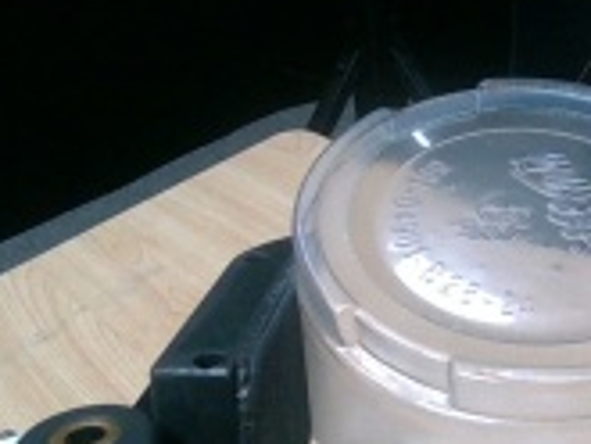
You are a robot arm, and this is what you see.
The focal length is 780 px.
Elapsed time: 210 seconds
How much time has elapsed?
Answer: 210 seconds
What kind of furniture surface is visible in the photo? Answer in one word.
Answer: Table
Is the point at (66,209) at a shallower depth than the point at (166,295)?
Answer: No.
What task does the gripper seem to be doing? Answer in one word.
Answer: Grasping
So how far away from us is the lid @ (521,238) in this picture in mm?
Answer: 80 mm.
Give me the range from the camera to the point at (460,352). Use mm.
Answer: 70 mm.
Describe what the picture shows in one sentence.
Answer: A round container with a clear, embossed top sits beside a black gripper part, with a light wood-grain surface and a dark background behind them.
